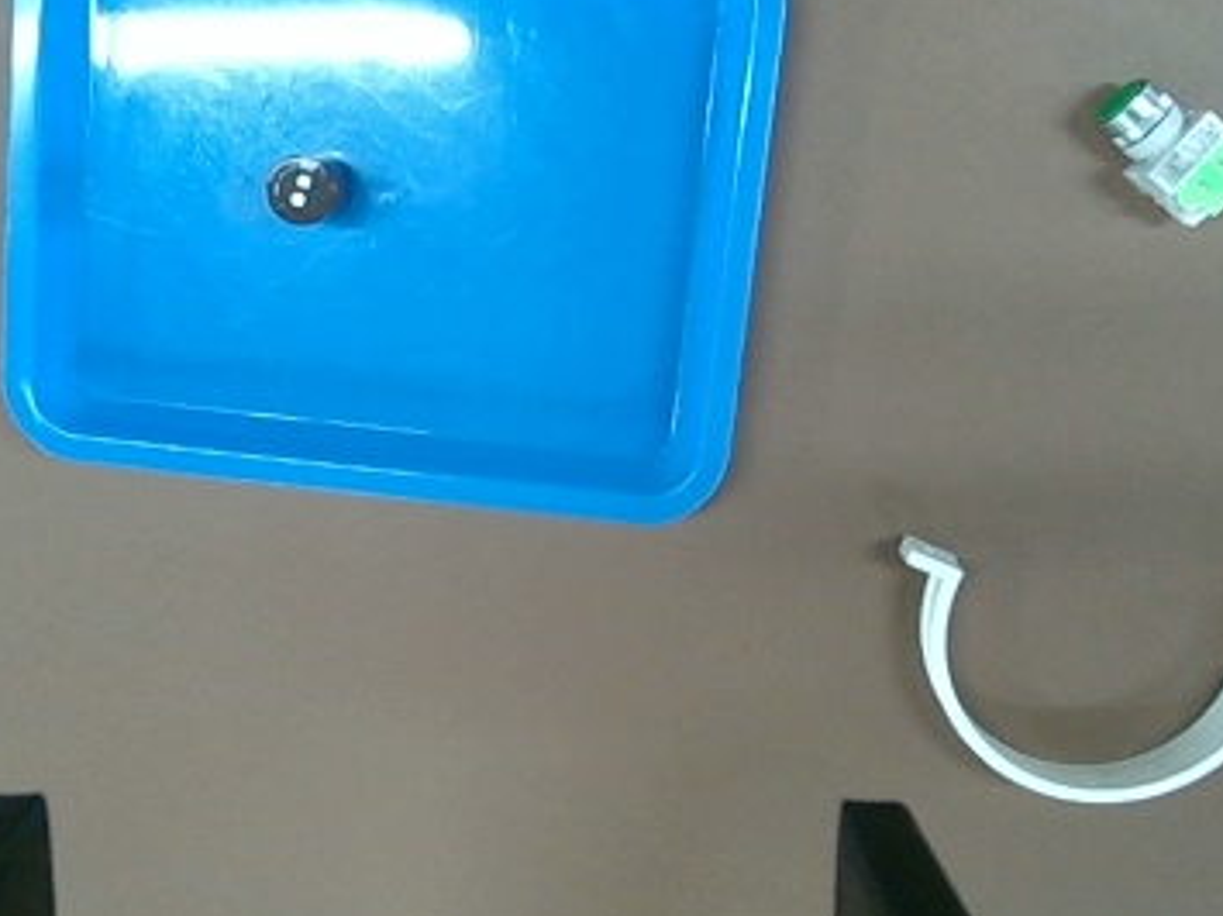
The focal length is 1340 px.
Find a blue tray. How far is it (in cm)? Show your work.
Position in the image: (511, 98)
Edge pixels: (10, 149), (757, 230)
Size in the image = sqrt((757 - 10)^2 + (230 - 149)^2) = 751 px
Physical size: about 33.1 cm
Distance from the camera = focal length * physical size / size in the image = 1340 * 33.1 / 751 = 59.1 cm
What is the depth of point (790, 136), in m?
0.598
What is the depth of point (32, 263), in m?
0.600
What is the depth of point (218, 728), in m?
0.662
